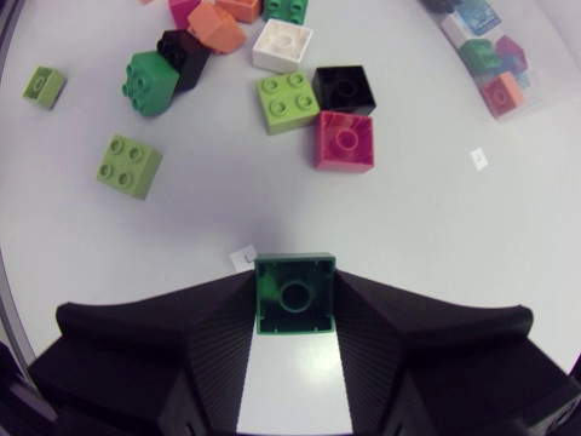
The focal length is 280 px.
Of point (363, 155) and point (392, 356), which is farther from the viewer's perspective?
point (363, 155)

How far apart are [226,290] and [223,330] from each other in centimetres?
1.3

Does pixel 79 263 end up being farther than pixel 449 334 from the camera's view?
Yes

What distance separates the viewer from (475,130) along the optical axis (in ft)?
0.605

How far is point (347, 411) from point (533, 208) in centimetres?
24.2

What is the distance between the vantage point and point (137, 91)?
0.459 feet

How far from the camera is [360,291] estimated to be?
0.071 m

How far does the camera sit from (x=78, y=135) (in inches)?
6.13

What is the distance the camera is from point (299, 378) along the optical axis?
0.160 m

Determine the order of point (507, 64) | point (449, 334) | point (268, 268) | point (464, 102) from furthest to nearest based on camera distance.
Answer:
point (464, 102) > point (507, 64) > point (268, 268) > point (449, 334)

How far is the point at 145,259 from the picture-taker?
157 mm

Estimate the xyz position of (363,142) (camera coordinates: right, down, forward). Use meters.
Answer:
(0.043, -0.045, 0.154)

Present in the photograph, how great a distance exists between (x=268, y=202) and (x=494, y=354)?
143 millimetres

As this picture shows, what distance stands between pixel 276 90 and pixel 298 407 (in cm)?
20.7

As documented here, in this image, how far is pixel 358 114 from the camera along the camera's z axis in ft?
0.518

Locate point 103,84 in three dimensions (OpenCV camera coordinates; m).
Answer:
(-0.148, -0.102, 0.160)

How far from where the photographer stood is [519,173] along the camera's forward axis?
188mm

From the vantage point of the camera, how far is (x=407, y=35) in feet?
0.608

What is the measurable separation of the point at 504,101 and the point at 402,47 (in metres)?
0.100

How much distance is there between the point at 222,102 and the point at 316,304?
139 mm

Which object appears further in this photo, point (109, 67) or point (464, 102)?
point (464, 102)

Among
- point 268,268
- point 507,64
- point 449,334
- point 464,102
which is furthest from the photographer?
point 464,102

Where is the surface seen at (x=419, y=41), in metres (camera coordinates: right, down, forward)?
(0.113, -0.154, 0.186)
